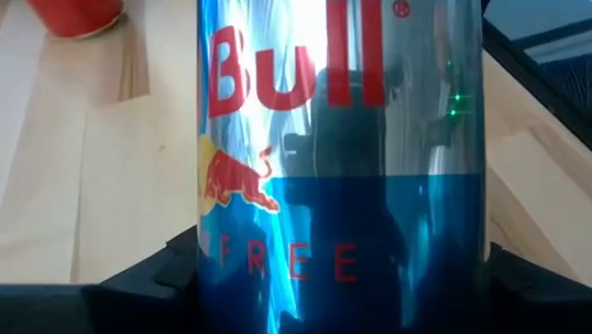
whats closer to the camera point (572, 126) or point (572, 255)

Point (572, 255).

depth of point (11, 141)

That's 0.229 metres.

Does point (102, 176) lie farther from the camera than point (227, 172)? Return a boolean.

true

Straight-line distance, point (572, 126) to point (399, 196)?

~0.207 metres

Between point (102, 176) and point (227, 172), what's the distance?

It comes to 0.177 metres.

Give the depth of point (399, 196) relative to the camera.

0.057 metres from the camera.

